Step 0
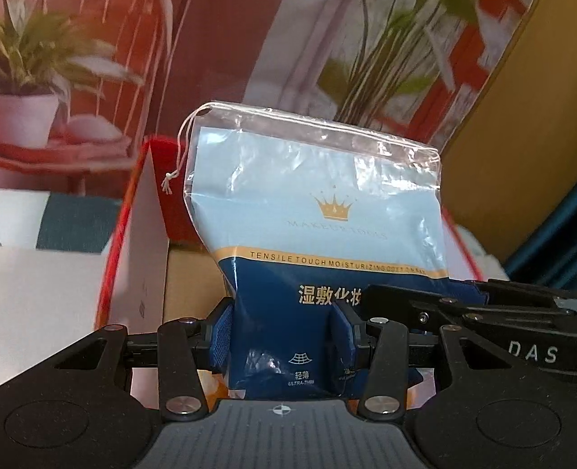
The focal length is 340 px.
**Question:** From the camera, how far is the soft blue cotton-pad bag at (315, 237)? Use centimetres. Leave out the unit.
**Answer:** 16.0

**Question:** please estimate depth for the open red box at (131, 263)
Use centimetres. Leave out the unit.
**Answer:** 19.1

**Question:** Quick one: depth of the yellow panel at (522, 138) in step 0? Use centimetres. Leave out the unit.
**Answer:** 50.8

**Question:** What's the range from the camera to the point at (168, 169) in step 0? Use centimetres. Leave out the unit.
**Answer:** 26.3

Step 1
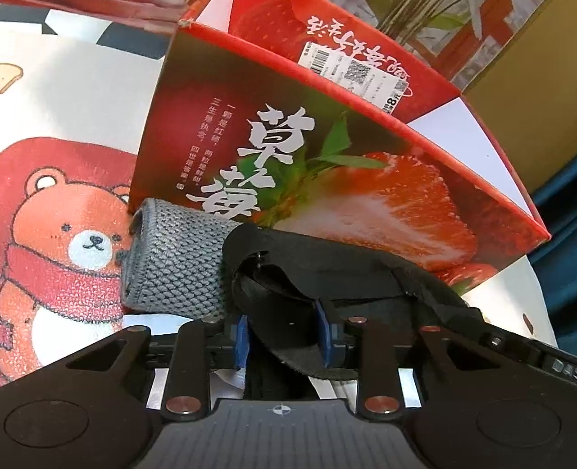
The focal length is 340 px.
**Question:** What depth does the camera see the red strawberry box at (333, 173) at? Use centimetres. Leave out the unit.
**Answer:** 17.1

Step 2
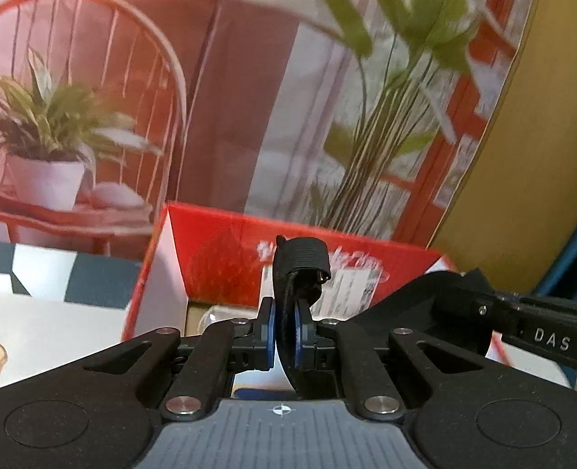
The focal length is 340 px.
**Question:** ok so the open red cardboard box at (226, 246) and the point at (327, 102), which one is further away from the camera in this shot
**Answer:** point at (327, 102)

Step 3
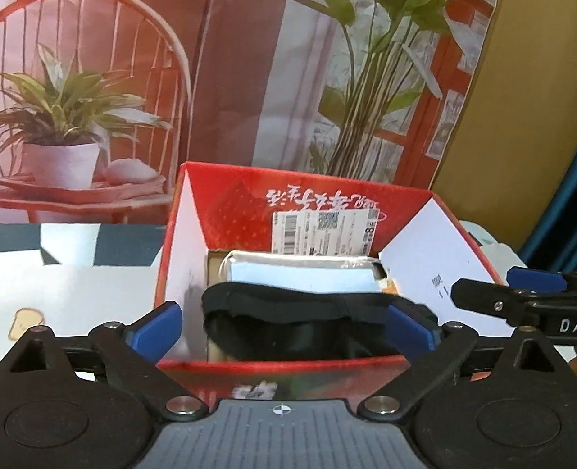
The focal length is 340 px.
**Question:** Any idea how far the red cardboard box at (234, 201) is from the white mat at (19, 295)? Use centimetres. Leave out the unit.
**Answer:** 27.9

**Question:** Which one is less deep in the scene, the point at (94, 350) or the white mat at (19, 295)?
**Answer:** point at (94, 350)

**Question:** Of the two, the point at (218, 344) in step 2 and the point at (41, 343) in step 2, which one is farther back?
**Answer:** point at (41, 343) in step 2

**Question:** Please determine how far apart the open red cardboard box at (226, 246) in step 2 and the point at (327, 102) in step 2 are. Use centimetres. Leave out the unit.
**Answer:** 26.6

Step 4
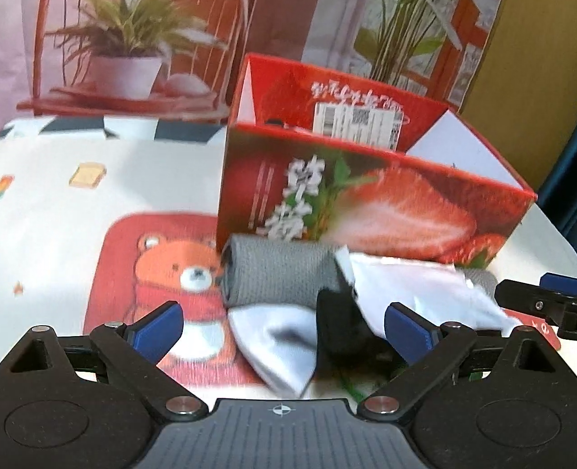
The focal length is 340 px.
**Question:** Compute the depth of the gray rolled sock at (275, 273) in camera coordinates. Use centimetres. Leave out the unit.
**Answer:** 25.4

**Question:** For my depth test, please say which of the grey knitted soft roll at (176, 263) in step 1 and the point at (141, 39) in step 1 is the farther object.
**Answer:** point at (141, 39) in step 1

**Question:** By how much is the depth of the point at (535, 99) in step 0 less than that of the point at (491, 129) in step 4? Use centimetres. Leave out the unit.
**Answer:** 21.0

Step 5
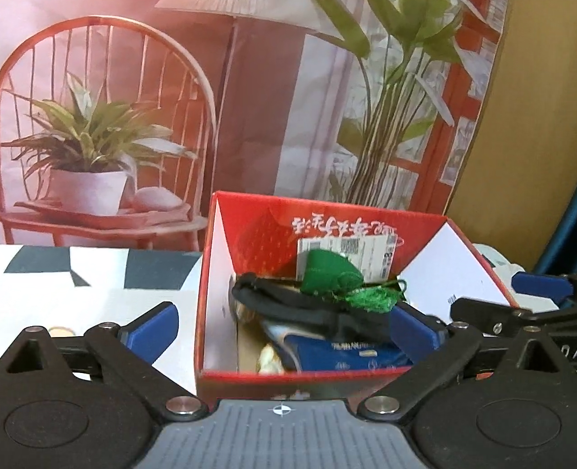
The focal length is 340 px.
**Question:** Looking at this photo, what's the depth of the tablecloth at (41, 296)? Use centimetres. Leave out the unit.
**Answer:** 33.3

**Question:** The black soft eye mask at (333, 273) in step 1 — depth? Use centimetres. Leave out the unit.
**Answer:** 15.9

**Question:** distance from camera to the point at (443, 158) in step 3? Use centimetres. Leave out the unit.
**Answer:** 64.8

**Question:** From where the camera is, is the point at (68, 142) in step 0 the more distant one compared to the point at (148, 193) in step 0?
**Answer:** yes

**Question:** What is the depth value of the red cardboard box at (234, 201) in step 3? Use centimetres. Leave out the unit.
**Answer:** 36.2

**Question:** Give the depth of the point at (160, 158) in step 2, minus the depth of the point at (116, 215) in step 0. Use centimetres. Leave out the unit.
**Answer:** 10.7

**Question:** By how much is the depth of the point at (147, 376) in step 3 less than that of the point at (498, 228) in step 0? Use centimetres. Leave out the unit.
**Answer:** 56.0

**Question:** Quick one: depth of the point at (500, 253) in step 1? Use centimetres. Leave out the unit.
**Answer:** 23.7

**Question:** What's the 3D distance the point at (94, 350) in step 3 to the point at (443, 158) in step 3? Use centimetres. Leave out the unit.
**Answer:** 71.3

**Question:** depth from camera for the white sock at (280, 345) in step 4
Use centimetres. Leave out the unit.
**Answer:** 21.9

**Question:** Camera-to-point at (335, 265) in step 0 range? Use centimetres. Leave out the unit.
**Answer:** 15.7

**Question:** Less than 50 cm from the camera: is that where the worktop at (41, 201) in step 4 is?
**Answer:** yes

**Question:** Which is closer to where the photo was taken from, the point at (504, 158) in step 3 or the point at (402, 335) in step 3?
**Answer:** point at (402, 335) in step 3

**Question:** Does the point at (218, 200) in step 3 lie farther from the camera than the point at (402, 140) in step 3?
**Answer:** no

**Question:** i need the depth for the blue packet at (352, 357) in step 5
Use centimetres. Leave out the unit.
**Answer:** 28.1

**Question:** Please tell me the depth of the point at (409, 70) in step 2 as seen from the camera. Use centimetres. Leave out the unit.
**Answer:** 43.8

